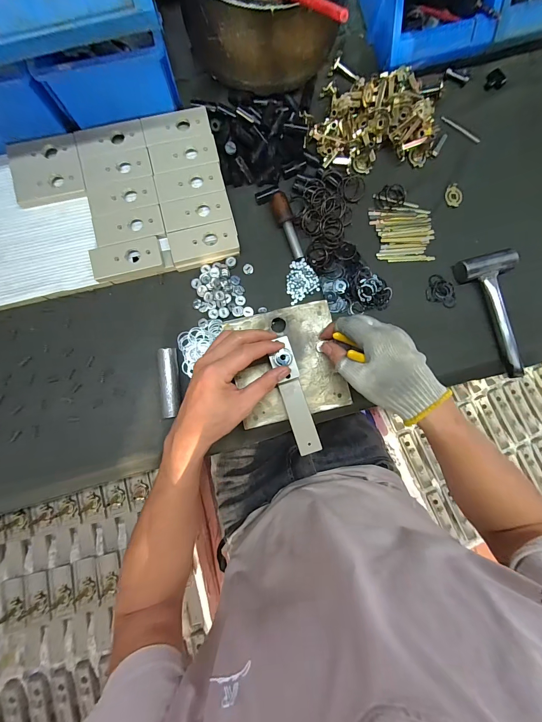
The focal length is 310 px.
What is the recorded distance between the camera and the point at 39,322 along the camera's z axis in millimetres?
430

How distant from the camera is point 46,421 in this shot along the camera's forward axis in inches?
16.77

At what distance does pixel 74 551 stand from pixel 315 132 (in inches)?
34.64

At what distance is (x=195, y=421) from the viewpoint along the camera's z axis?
0.334 m

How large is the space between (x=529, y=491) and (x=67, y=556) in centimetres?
82.0

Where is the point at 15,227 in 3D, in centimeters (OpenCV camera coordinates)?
(-35.4, -18.5, 42.6)

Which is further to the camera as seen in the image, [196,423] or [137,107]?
[137,107]

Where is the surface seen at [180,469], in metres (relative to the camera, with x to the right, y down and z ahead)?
(-0.101, 0.121, 0.343)

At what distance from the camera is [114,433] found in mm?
427

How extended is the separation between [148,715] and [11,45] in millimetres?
591

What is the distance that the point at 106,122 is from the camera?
1.432 ft

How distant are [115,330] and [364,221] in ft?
1.292

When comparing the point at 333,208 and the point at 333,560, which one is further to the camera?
the point at 333,208

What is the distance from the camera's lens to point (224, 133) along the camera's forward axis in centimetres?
43.4

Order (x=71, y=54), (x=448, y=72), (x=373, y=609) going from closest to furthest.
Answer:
(x=373, y=609), (x=71, y=54), (x=448, y=72)

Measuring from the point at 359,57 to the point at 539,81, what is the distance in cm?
28.1

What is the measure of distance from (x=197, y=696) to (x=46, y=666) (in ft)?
2.020

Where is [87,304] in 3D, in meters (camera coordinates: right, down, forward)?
(-0.262, -0.081, 0.439)

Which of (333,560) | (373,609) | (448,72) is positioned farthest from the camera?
(448,72)

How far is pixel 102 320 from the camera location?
1.429 ft

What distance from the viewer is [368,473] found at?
1.706ft

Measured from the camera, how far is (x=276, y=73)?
1.351ft

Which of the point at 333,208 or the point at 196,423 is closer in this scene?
the point at 196,423
